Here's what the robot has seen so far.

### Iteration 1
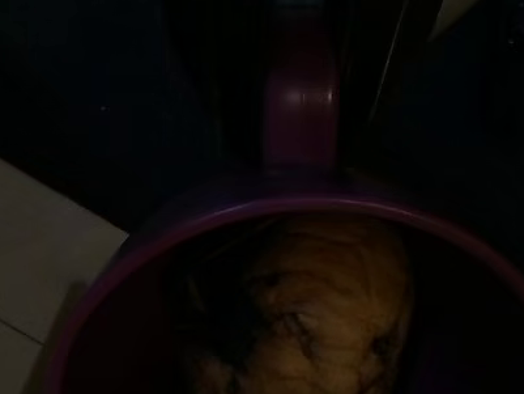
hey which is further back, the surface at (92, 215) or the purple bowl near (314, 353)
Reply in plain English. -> The surface at (92, 215) is further.
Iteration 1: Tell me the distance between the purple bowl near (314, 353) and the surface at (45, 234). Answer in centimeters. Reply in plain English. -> Just about 52.1cm.
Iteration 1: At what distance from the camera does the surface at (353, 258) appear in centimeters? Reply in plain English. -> About 10.1cm.

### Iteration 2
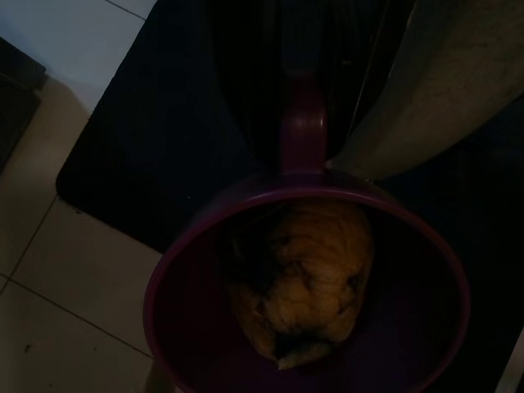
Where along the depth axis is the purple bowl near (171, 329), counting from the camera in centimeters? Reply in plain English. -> Maybe 11.8cm.
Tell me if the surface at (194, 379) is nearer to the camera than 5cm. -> no
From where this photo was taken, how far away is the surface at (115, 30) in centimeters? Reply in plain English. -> The surface at (115, 30) sits about 57.1cm away.

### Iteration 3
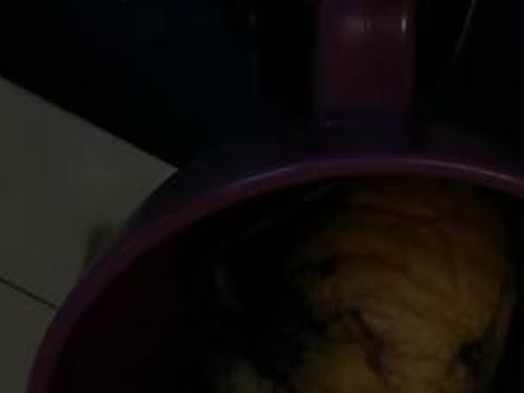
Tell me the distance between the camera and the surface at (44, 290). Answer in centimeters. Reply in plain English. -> About 62.0cm.
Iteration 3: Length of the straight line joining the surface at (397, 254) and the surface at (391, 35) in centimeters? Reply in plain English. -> Somewhere around 4.3cm.
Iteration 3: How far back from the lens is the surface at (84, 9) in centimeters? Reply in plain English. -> Its depth is about 57.8cm.
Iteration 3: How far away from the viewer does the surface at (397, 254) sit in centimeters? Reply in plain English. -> 11.3cm or so.
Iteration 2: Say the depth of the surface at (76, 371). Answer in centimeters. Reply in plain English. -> Somewhere near 54.2cm.
